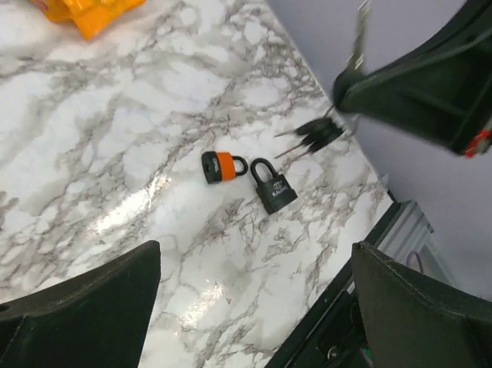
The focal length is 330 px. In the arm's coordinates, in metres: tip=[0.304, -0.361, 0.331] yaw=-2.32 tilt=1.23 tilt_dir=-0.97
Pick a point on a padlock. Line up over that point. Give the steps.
Padlock: at (277, 194)
Going straight down, the gripper lands at: (127, 285)
Gap right in the image ≈ 0.198 m
Gap up in the image ≈ 0.145 m
Image right, in the arm's axes = (cos(yaw), sin(yaw)) = (cos(-2.32), sin(-2.32)) = (-0.681, -0.732)
Image up, in the arm's axes = (-sin(yaw), cos(yaw)) = (0.732, -0.681)
Move = gap right · image right + gap up · image up = 0.198 · (-0.681, -0.732) + 0.145 · (0.732, -0.681) = (-0.029, -0.244) m
Target = tip + move = (0.304, -0.361) + (-0.029, -0.244) = (0.275, -0.605) m
Length of the move = √((-0.029)² + (-0.244)²) = 0.246 m
Lined up before moving (within 0.02 m)? 0.246 ≥ 0.02, so no
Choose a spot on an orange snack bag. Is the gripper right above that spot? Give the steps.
Orange snack bag: at (92, 16)
Going straight down, the gripper lands at: (127, 285)
Gap right in the image ≈ -0.089 m
Gap up in the image ≈ 0.328 m
Image right, in the arm's axes = (cos(yaw), sin(yaw)) = (cos(-2.32), sin(-2.32)) = (-0.681, -0.732)
Image up, in the arm's axes = (-sin(yaw), cos(yaw)) = (0.732, -0.681)
Move = gap right · image right + gap up · image up = -0.089 · (-0.681, -0.732) + 0.328 · (0.732, -0.681) = (0.301, -0.158) m
Target = tip + move = (0.304, -0.361) + (0.301, -0.158) = (0.605, -0.519) m
Length of the move = √(0.301² + (-0.158)²) = 0.340 m
Lined up (within 0.02 m)? 0.340 ≥ 0.02, so no
